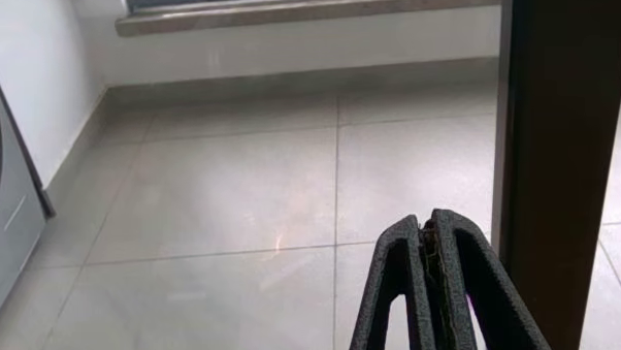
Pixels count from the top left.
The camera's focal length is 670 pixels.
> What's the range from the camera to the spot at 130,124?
Along the camera's viewing axis, the spot at 130,124 is 2.13 m out.
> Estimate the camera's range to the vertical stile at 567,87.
Relative to the camera, the vertical stile at 567,87 sits at a depth of 0.54 m.
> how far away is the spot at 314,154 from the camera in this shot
The spot at 314,154 lies at roughly 1.89 m from the camera.
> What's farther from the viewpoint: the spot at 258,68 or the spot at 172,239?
Of the pair the spot at 258,68 and the spot at 172,239, the one farther out is the spot at 258,68.
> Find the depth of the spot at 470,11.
Measured from the camera, the spot at 470,11 is 2.07 m away.
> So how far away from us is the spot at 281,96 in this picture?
The camera sees the spot at 281,96 at a depth of 2.17 m.
